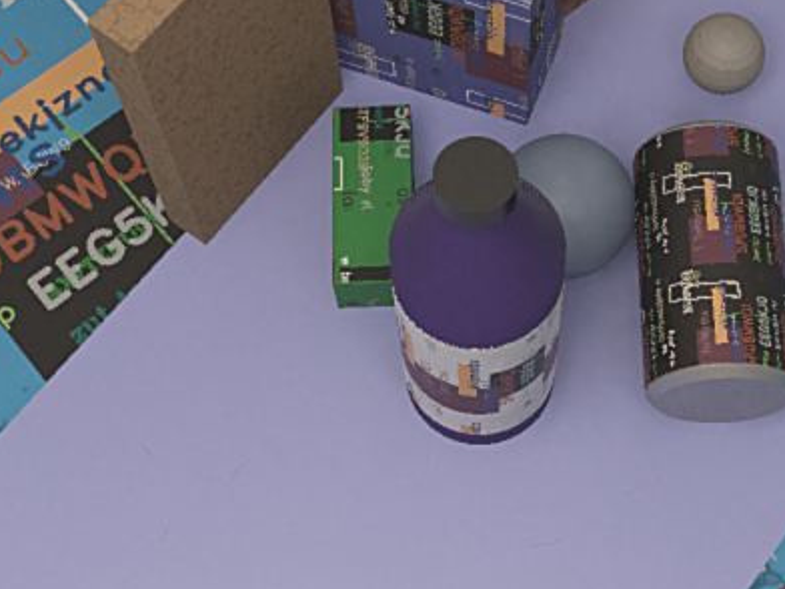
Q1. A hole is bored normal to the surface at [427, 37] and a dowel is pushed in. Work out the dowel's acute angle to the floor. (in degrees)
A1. 0 degrees

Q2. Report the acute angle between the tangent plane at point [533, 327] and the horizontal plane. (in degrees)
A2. 90 degrees

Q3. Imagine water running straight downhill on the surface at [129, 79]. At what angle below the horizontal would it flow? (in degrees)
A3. 90 degrees

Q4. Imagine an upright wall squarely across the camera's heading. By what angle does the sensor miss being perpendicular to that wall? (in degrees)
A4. 23 degrees

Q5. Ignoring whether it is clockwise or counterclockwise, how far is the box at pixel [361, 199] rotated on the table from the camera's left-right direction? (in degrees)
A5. 89 degrees

